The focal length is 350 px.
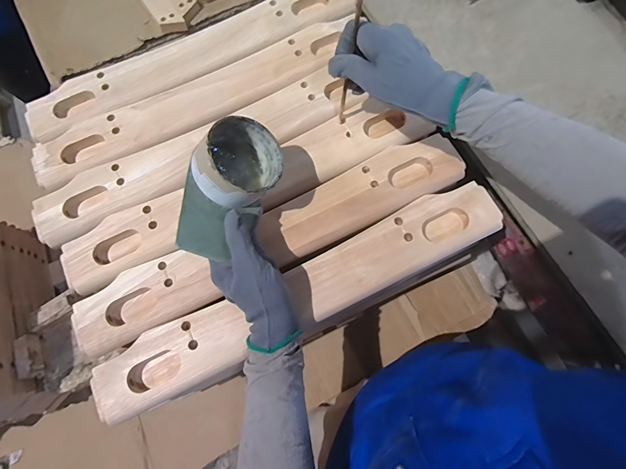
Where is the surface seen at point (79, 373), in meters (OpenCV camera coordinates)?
(-0.325, 0.192, 0.492)

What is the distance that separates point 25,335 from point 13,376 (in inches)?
2.14

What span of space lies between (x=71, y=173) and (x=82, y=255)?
0.373 ft

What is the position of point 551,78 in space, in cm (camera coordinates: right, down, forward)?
(32.9, -21.7, 48.9)

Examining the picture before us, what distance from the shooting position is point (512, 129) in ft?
0.978

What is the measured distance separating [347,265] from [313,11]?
1.265 feet

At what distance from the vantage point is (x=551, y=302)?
1.769 feet

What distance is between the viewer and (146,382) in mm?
401

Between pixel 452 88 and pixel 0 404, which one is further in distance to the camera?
pixel 0 404

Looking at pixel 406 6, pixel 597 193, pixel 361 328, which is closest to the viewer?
pixel 597 193

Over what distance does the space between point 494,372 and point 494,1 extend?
1.687 ft

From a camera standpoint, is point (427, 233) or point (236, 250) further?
point (427, 233)

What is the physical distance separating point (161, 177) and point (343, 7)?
36.5cm

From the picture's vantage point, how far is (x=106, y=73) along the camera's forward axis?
0.493 m

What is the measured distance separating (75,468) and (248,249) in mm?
658

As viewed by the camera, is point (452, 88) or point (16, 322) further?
point (16, 322)

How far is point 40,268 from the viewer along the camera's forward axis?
61.2cm

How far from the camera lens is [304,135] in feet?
1.479

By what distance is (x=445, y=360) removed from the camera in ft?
1.428

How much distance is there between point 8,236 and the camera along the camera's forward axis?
0.574 m

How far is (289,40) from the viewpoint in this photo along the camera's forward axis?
49.5 centimetres

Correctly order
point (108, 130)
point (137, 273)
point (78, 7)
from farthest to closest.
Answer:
point (78, 7), point (108, 130), point (137, 273)

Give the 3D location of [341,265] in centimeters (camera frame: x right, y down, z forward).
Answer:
(3.2, 3.5, 40.9)
